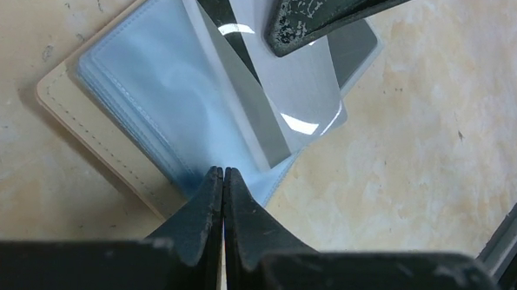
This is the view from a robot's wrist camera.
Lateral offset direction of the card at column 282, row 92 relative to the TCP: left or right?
Right.
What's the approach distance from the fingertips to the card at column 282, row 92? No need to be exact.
Roughly 4 cm.
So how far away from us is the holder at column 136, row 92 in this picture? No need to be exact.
Somewhere near 13 cm.
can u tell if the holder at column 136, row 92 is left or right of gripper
I'm going with left.
